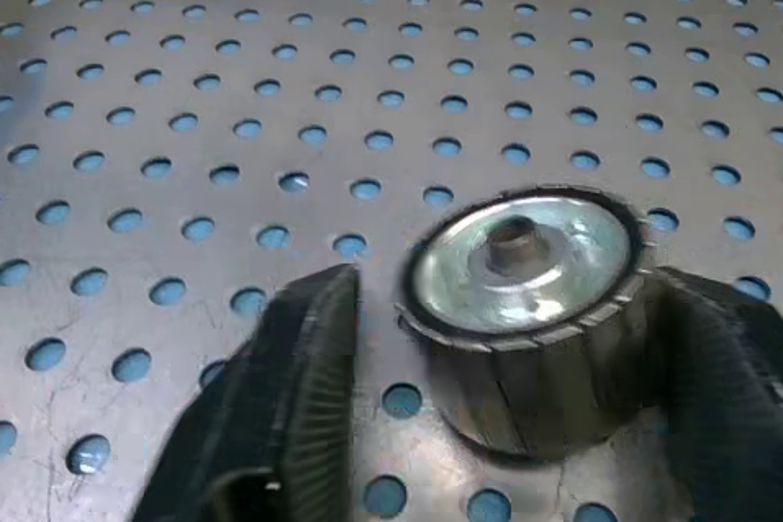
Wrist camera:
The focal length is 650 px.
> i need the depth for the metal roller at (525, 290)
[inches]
About 3.4 in.
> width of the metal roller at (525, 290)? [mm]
About 33 mm.
